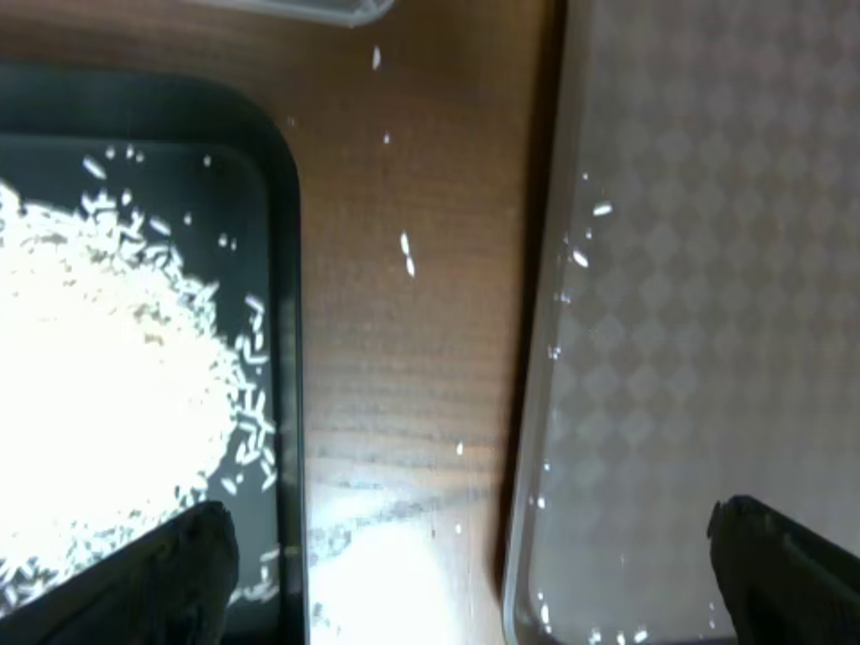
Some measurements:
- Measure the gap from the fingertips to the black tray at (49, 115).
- 0.161m
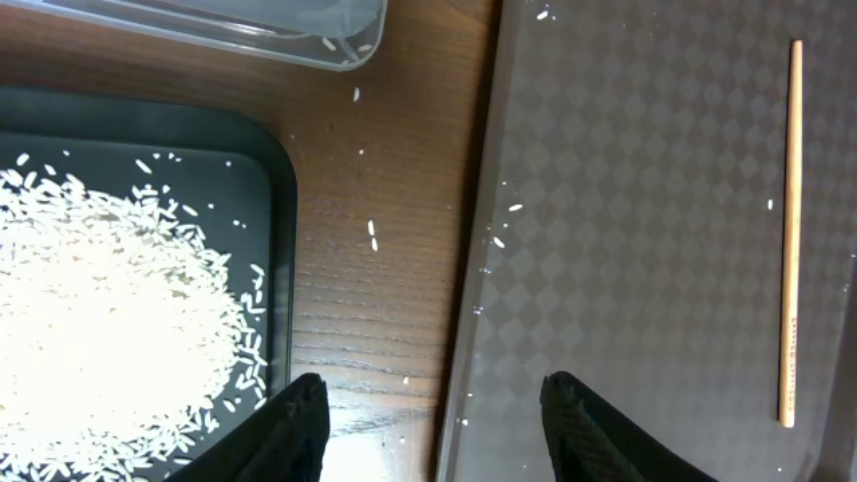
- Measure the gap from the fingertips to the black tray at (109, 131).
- 0.156m
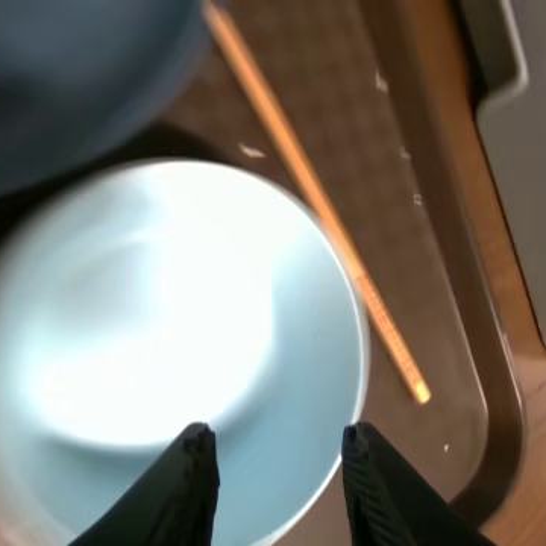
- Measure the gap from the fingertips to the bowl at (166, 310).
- 0.100m
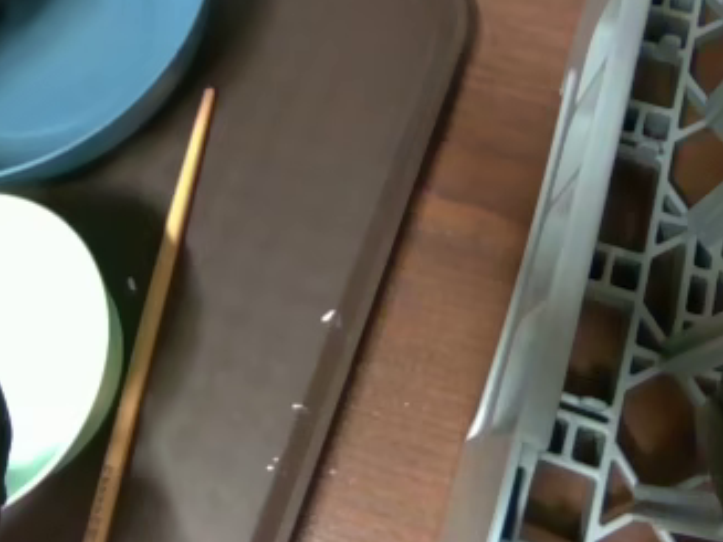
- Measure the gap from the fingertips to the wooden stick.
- 0.221m
